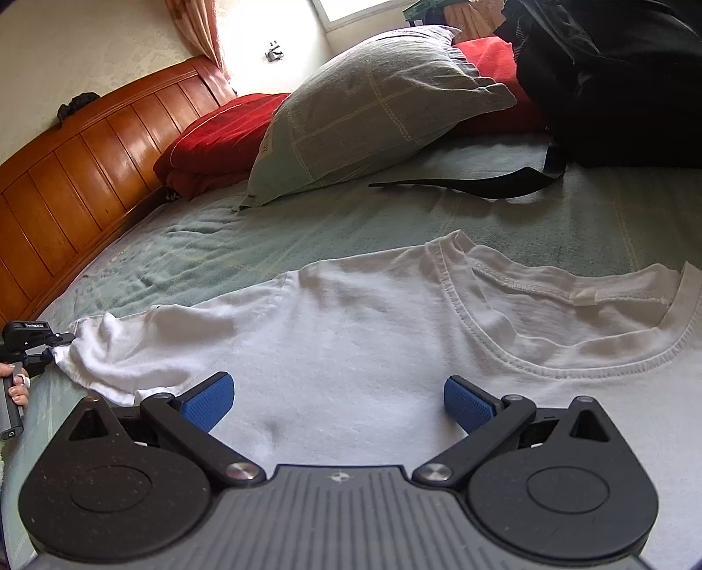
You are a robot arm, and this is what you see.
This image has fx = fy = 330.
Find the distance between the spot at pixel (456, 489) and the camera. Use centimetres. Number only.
5.7
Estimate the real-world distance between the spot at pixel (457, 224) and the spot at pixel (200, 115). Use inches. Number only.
53.8
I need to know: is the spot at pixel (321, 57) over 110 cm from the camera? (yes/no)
Yes
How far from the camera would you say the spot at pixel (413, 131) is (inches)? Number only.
14.1
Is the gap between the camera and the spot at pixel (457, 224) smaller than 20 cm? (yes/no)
No
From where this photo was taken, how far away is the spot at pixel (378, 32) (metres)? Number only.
1.639
